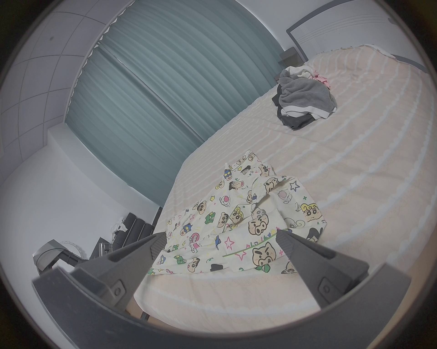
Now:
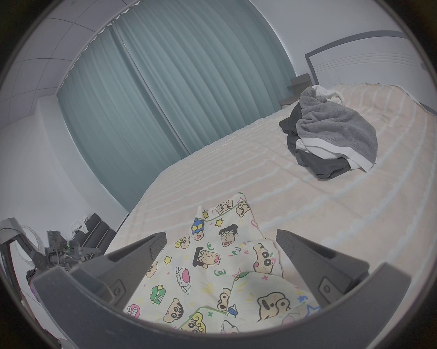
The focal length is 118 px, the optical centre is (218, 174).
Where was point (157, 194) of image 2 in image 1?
[188, 175]
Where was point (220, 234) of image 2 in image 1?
[241, 172]
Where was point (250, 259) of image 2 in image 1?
[258, 173]
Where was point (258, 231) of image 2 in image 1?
[262, 163]
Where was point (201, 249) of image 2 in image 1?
[232, 182]
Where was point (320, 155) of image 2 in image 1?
[294, 115]
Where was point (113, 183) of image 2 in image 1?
[141, 183]
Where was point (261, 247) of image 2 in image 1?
[262, 165]
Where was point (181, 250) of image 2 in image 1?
[220, 189]
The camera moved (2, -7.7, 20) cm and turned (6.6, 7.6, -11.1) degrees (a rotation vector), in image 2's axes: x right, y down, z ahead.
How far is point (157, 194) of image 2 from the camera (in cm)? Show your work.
Same point in image 1: (188, 175)
Lens distortion: too large to triangulate
Depth by eye ≈ 69.9 cm
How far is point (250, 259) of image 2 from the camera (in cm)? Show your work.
Same point in image 1: (258, 173)
Lens distortion: too large to triangulate
Depth by eye ≈ 15.5 cm
